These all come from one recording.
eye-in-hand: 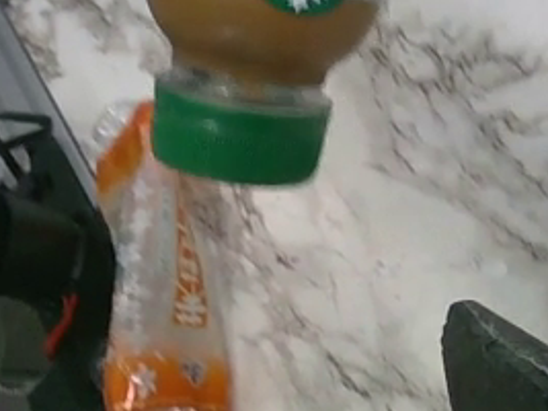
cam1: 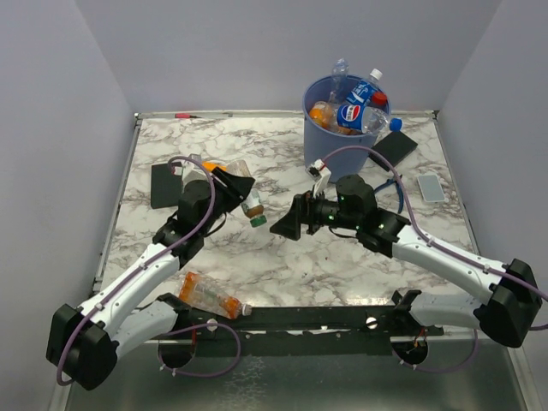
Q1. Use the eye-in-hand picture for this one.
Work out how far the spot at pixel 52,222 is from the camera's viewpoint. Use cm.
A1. 47.9 centimeters

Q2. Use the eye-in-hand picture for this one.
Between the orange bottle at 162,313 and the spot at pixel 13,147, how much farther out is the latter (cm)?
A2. 17.9 centimeters

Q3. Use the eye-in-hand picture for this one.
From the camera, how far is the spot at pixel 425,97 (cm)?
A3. 38.5 centimeters

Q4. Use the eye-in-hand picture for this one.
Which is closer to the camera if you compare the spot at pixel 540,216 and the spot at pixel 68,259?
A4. the spot at pixel 540,216

